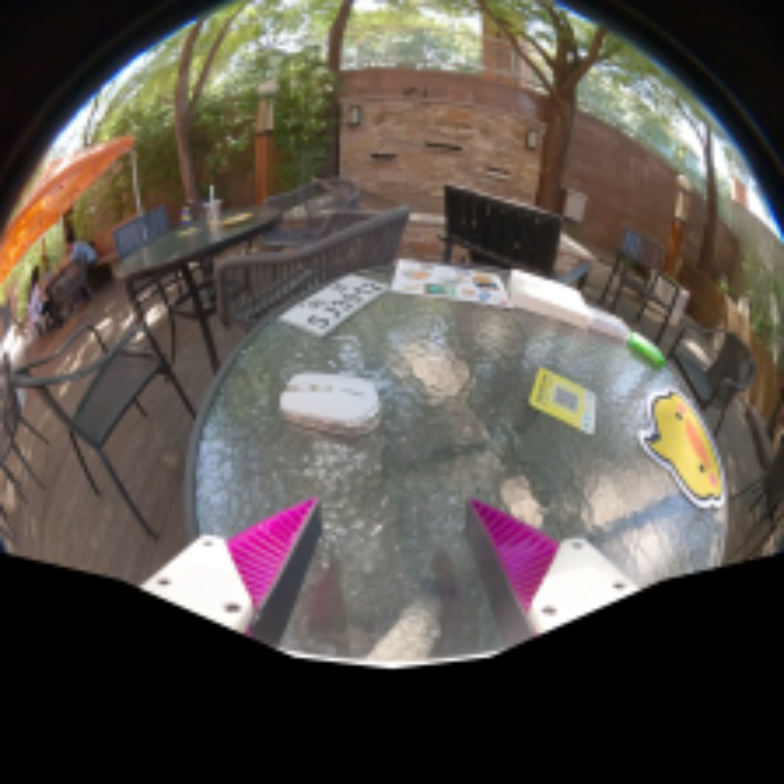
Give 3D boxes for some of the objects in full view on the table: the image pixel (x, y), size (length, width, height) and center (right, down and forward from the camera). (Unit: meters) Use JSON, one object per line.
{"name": "white computer mouse", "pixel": [316, 400], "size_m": [0.093, 0.052, 0.024], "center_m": [-0.059, 0.012, 0.287]}

